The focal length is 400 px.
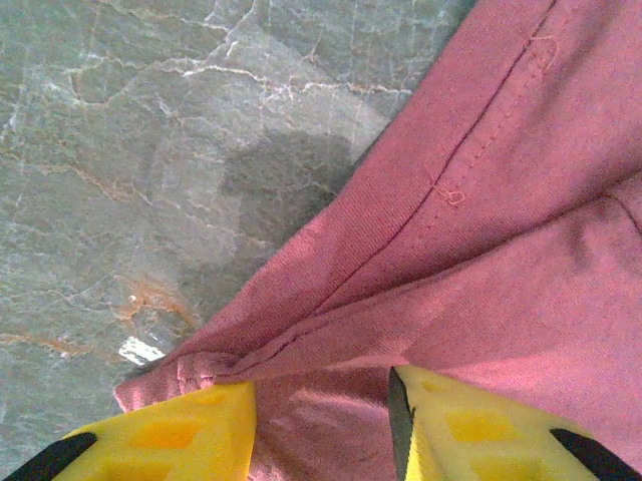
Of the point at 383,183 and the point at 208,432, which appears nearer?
the point at 208,432

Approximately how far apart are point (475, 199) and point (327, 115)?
0.134ft

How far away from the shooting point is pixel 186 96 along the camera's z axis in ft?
0.287

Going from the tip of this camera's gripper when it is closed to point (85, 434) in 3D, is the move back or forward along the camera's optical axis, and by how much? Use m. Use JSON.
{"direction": "back", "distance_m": 0.028}

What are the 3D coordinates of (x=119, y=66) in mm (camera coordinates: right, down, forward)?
(-43, -38, 85)

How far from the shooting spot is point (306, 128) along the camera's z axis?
0.090m

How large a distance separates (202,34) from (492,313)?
0.095m

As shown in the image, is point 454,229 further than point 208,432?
Yes

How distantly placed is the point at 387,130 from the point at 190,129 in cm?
4.5

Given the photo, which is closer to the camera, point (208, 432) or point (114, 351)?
point (208, 432)

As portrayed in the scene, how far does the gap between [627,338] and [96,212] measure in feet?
0.451

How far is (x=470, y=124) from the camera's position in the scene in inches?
3.63

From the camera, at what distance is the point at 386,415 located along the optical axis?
0.333ft

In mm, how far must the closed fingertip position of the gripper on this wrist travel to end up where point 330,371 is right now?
5

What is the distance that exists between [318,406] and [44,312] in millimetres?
70

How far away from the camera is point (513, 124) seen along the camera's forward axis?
9.3 cm

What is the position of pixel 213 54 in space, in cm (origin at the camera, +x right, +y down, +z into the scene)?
(-2.3, -4.1, 8.6)

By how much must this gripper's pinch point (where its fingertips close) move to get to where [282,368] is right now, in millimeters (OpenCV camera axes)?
(-9, -4, 1)

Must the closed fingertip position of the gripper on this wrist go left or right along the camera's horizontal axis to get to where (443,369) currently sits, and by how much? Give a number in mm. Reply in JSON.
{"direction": "right", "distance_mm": 32}

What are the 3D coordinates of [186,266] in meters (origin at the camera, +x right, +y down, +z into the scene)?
(-0.031, 0.006, 0.093)

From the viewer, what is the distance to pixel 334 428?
10.1 centimetres

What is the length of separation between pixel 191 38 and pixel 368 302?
0.072 m

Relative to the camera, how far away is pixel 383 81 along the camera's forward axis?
0.295 feet

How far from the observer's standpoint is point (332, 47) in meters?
0.088

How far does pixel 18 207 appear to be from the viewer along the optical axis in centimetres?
8.9
